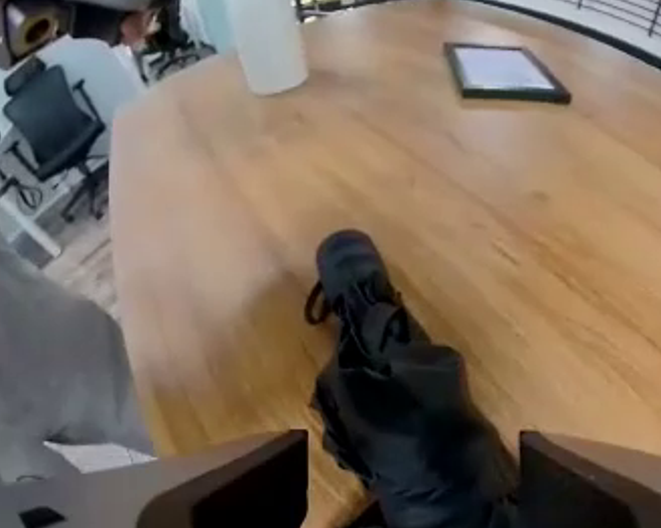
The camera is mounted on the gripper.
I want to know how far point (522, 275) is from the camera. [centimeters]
19.2

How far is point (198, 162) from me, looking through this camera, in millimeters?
380

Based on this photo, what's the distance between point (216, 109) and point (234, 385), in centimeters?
43.7

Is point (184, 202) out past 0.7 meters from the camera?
No.

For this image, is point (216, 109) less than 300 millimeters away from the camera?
No.

